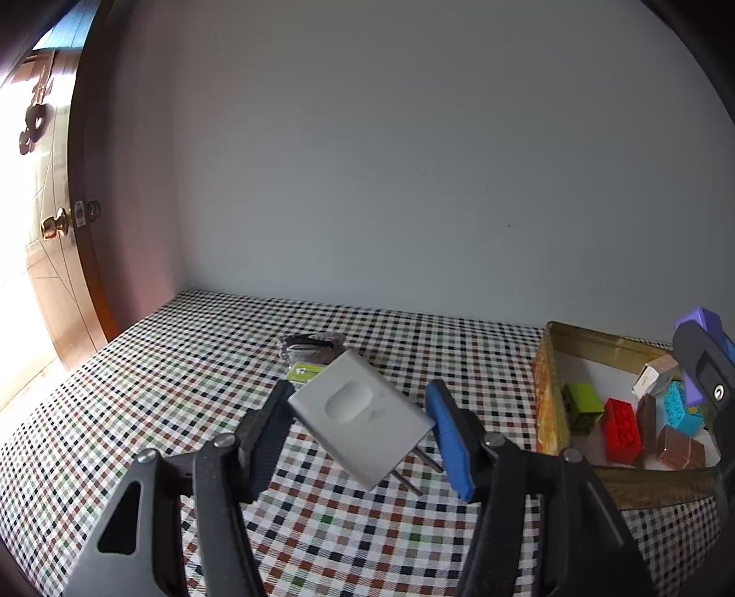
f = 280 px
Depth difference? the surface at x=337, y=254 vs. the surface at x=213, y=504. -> My estimate is 335 millimeters.
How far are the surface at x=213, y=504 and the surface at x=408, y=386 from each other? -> Around 234 millimeters.
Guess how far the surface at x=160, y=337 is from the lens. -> It's roughly 329 millimeters from the lens.
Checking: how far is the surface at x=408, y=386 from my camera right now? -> About 266 millimeters from the camera.
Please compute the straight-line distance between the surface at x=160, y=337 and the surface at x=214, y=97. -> Just about 377 millimeters.
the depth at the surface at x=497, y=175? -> I'd estimate 280 millimeters.
